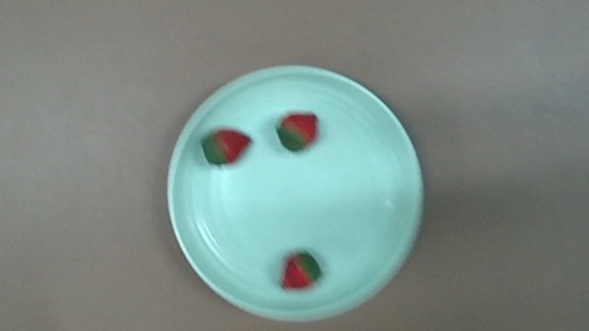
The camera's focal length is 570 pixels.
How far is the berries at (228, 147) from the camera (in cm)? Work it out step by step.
Actual span: about 3.6 cm
Edge pixels: (202, 147), (247, 147)
Apparent span = 247 - 202 = 45 px
Depth = focal length * actual span / apparent span = 570 * 3.6 / 45 = 45.6 cm
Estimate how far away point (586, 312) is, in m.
0.477
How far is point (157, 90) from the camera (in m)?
0.477
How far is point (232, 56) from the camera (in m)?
0.474
